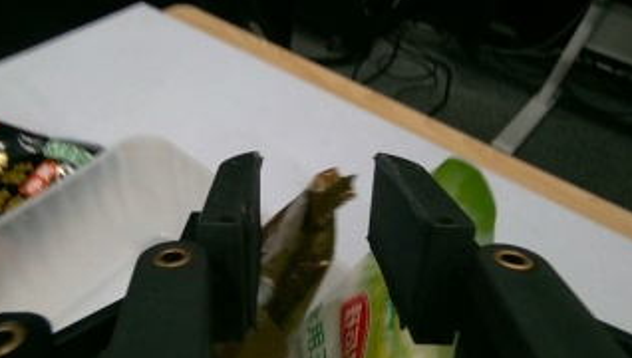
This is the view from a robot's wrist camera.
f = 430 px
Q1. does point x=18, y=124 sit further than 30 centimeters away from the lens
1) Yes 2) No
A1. 1

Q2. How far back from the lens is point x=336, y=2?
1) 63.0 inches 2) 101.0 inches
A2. 1

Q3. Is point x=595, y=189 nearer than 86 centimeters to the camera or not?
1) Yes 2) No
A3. 2

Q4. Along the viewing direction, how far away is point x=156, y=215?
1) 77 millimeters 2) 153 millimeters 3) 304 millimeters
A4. 3

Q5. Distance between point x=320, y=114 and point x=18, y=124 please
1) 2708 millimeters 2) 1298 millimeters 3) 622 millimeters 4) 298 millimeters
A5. 4

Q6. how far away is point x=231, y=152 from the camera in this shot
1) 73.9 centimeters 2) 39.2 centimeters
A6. 2

